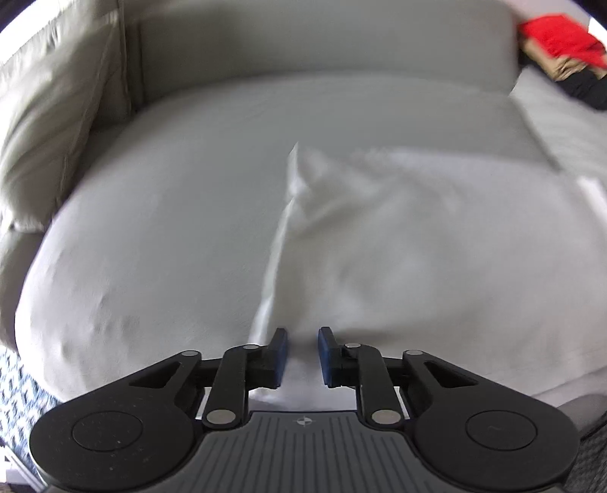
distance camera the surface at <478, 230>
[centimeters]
Roughly 21.9 centimeters.
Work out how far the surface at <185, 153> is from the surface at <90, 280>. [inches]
Roughly 8.2 inches.
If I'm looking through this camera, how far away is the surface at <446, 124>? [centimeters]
Roughly 33.8 centimeters.
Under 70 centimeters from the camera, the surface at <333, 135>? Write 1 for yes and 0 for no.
1
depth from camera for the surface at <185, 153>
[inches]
Roughly 13.2 inches.
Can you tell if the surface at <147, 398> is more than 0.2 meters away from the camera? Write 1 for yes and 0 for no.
0
